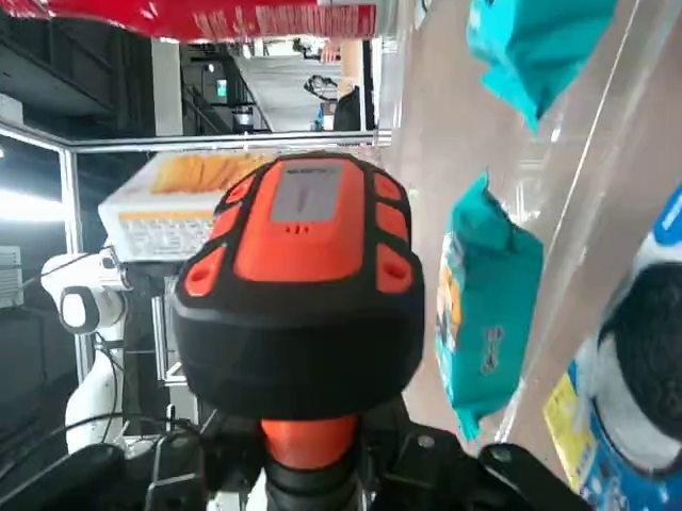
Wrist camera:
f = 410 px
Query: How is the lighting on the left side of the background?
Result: Mostly dark, with one bright light
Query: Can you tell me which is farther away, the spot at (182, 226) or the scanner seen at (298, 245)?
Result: spot at (182, 226)
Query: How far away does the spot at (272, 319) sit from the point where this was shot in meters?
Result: 0.074
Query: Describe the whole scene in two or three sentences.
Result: A gripper holds an orange and black handheld device in the middle of the view. Teal packets, a red package and a blue and white package lie around it by clear plastic and a tan surface. A white robot arm and a metal frame stand in the darker background on the left.
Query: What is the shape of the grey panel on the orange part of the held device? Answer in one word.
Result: Rectangular
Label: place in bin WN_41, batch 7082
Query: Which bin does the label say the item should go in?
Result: Bin WN_41
